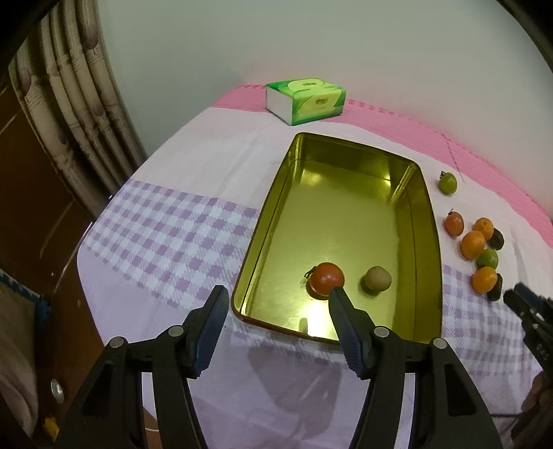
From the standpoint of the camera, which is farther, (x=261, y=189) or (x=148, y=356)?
(x=261, y=189)

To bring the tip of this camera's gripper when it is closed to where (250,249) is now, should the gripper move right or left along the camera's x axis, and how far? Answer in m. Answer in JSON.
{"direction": "left", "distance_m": 0.021}

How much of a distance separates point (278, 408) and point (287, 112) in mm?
416

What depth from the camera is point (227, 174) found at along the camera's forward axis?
0.275 m

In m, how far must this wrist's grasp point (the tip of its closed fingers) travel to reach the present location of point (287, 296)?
0.064

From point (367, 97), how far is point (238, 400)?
59.8cm

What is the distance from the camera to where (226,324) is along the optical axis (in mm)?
176

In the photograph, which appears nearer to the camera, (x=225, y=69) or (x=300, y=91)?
(x=300, y=91)

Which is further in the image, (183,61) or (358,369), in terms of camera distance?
(183,61)

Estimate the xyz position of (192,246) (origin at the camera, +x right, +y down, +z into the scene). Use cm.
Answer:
(-9.3, 1.4, 21.8)

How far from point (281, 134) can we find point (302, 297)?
264 mm

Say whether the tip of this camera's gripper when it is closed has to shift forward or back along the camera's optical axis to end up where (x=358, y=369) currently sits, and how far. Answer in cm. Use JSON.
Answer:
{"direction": "back", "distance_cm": 6.6}

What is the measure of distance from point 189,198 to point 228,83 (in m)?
0.460

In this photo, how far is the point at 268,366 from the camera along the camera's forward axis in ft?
0.516

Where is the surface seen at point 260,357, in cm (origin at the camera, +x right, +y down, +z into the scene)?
(-1.5, 10.8, 16.1)

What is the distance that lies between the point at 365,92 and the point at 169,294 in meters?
0.552

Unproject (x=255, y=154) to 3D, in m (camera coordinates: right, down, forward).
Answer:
(-0.033, -0.117, 0.298)

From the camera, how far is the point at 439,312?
0.432 ft

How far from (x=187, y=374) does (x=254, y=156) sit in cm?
28.6

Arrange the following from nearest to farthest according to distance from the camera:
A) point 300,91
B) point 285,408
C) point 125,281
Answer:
point 285,408 < point 125,281 < point 300,91

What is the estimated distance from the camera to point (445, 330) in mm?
159

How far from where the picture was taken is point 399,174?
0.253 metres

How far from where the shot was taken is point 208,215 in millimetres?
238

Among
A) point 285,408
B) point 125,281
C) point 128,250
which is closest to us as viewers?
point 285,408

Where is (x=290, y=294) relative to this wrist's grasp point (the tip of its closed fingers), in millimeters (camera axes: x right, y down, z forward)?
(13, 22, 60)

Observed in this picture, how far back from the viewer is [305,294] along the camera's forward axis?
19.1 cm

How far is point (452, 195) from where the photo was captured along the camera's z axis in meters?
0.266
